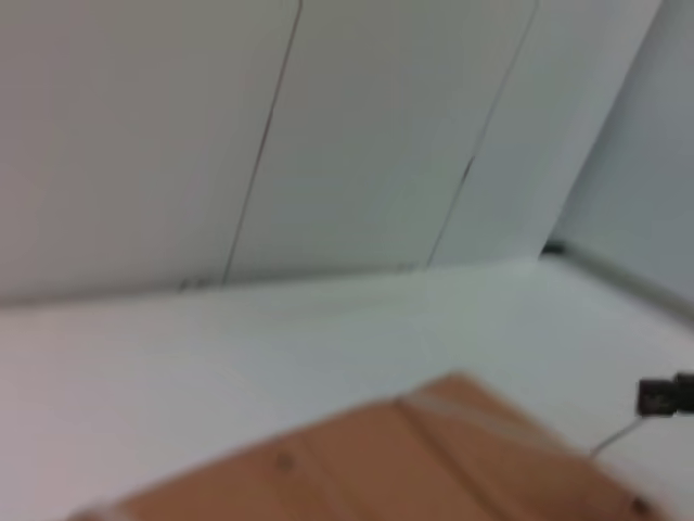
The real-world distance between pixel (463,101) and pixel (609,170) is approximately 54.9 centimeters.
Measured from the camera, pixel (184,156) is 56.7 centimeters away.
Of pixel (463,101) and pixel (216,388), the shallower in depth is pixel (216,388).
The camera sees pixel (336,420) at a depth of 49.4 centimeters.
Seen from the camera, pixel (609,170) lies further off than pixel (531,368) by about 52.5 centimeters.
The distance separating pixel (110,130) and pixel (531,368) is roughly 46.9 centimeters.
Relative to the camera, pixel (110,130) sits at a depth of 51.0 centimeters.
